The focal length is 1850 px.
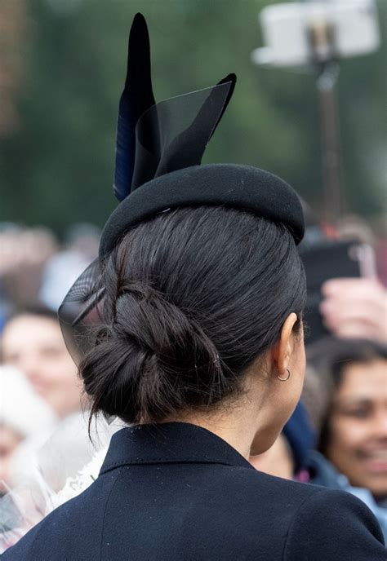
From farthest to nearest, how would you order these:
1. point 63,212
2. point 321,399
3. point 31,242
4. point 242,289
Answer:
point 63,212 > point 31,242 > point 321,399 > point 242,289

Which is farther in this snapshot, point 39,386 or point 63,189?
point 63,189

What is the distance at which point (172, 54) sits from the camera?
1645 inches

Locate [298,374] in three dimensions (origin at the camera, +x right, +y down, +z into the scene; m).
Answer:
(0.14, 0.12, 2.42)

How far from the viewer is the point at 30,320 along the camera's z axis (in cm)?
697

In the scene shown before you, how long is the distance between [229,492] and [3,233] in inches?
578

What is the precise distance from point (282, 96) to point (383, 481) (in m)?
41.9

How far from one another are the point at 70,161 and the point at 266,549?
38.6 meters

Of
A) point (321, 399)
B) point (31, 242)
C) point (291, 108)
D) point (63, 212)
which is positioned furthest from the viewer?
point (291, 108)

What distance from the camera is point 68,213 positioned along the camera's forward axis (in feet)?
130

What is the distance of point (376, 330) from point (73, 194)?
33441mm

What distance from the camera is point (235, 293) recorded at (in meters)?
2.19

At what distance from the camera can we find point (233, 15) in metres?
45.0

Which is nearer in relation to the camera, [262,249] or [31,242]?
[262,249]

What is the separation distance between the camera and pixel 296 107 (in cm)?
4800

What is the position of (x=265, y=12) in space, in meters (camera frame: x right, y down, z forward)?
(0.39, -1.45, 9.97)

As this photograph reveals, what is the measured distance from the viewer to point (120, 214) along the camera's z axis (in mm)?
2447

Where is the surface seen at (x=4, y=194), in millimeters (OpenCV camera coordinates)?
(-4062, -1851, 39750)

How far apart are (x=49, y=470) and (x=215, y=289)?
90 centimetres

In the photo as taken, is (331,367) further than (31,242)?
No

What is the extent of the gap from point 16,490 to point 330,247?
3353 millimetres

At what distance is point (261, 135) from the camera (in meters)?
44.3

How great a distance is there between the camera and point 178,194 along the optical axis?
7.68 ft
